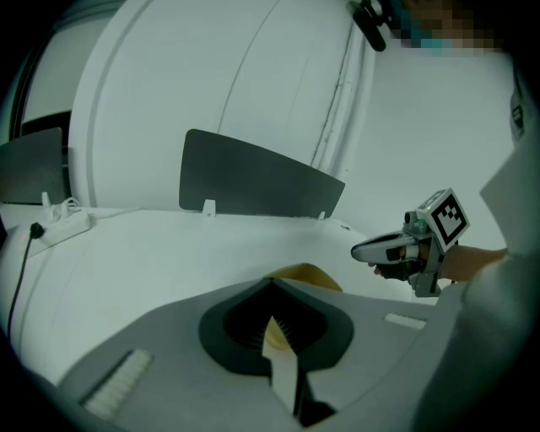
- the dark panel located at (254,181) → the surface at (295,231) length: 25 centimeters.
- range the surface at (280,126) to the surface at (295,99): 16 centimeters.
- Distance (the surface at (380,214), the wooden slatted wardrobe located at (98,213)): No wooden slatted wardrobe in this image.
